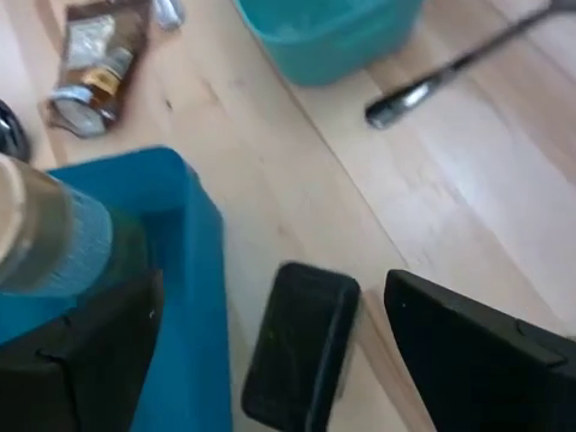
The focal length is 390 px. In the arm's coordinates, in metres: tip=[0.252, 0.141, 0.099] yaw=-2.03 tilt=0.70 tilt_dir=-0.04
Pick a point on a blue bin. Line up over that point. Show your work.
Blue bin: pixel (324, 36)
Spot straight below the gripper: (299, 293)
Gap right in the image ≈ 0.012 m
Gap up in the image ≈ 0.127 m
Image right, in the arm's axes = (cos(yaw), sin(yaw)) = (cos(-2.03), sin(-2.03)) = (-0.443, -0.896)
Image up, in the arm's axes = (-sin(yaw), cos(yaw)) = (0.896, -0.443)
Move = gap right × image right + gap up × image up = 0.012 × (-0.443, -0.896) + 0.127 × (0.896, -0.443) = (0.108, -0.067) m
Goal = tip + move = (0.252, 0.141) + (0.108, -0.067) = (0.360, 0.074) m
Length of the move = √(0.108² + (-0.067)²) = 0.127 m
Lined up to begin with (within 0.02 m)? 0.127 ≥ 0.02, so no
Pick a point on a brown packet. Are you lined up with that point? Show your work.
Brown packet: pixel (108, 24)
Spot straight below the gripper: (299, 293)
Gap right in the image ≈ -0.162 m
Gap up in the image ≈ 0.223 m
Image right, in the arm's axes = (cos(yaw), sin(yaw)) = (cos(-2.03), sin(-2.03)) = (-0.443, -0.896)
Image up, in the arm's axes = (-sin(yaw), cos(yaw)) = (0.896, -0.443)
Move = gap right × image right + gap up × image up = -0.162 × (-0.443, -0.896) + 0.223 × (0.896, -0.443) = (0.272, 0.046) m
Goal = tip + move = (0.252, 0.141) + (0.272, 0.046) = (0.524, 0.187) m
Length of the move = √(0.272² + 0.046²) = 0.276 m
Lined up (within 0.02 m)? 0.276 ≥ 0.02, so no
